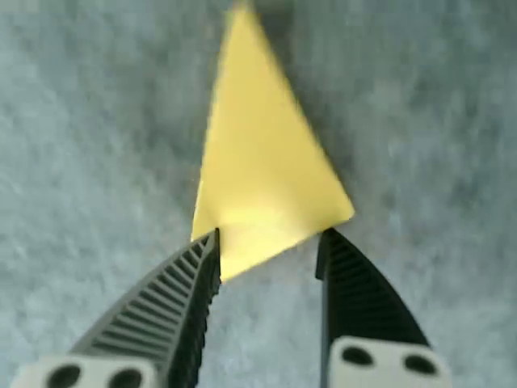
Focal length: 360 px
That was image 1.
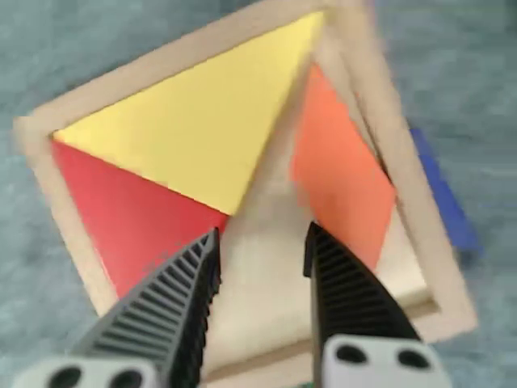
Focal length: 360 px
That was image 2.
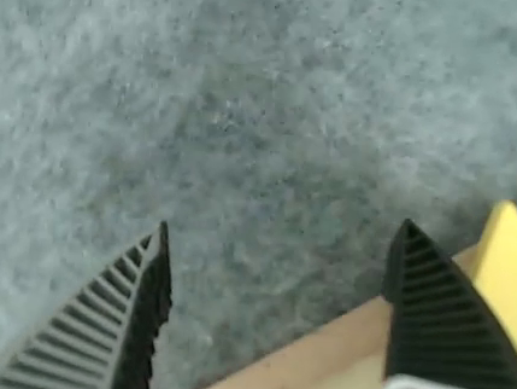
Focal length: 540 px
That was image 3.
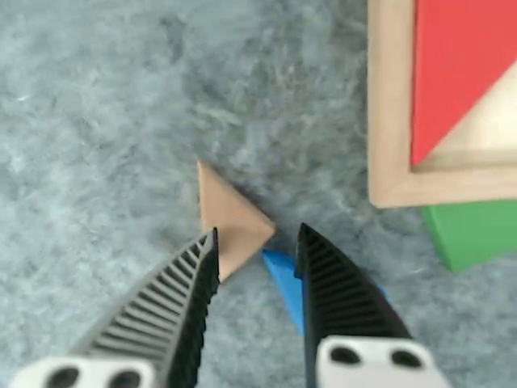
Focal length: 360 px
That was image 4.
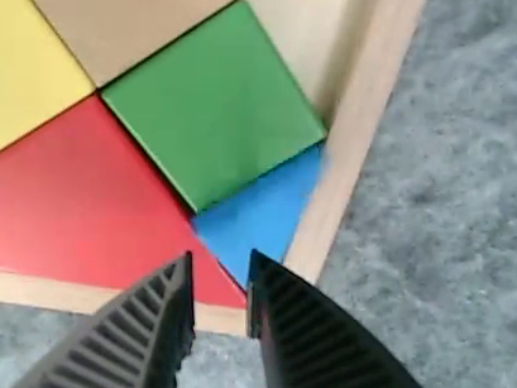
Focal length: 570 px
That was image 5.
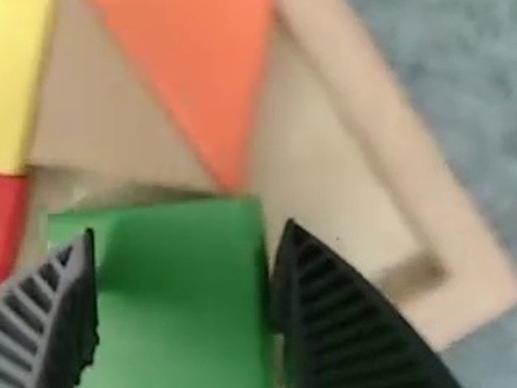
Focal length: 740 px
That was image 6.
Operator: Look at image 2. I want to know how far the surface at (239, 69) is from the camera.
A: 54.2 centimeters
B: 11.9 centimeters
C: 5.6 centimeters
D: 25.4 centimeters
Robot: B
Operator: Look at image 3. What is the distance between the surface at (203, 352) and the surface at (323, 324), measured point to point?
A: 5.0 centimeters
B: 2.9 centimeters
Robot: B
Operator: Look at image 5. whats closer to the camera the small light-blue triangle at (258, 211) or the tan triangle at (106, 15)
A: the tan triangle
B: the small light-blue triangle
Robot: A
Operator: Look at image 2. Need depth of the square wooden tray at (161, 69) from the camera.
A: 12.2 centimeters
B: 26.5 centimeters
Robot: A
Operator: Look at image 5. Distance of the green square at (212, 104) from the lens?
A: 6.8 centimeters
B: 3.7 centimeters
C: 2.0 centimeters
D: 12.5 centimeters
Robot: D
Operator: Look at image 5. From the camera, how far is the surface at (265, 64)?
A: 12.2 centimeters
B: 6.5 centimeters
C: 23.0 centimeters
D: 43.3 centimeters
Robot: A
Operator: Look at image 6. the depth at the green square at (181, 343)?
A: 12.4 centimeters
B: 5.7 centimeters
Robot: A
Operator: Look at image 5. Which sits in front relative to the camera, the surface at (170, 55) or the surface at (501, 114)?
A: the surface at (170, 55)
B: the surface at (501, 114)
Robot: A
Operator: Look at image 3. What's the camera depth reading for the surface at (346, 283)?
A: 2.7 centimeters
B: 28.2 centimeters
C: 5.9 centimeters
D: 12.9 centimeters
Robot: D
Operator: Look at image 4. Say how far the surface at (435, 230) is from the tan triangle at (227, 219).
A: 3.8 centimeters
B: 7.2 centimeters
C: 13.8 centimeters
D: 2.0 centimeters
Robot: B
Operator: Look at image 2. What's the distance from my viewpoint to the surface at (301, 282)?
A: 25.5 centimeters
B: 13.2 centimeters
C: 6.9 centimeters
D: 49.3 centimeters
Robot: B
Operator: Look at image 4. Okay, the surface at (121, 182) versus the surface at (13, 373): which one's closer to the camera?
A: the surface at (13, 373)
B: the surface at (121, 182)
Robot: B
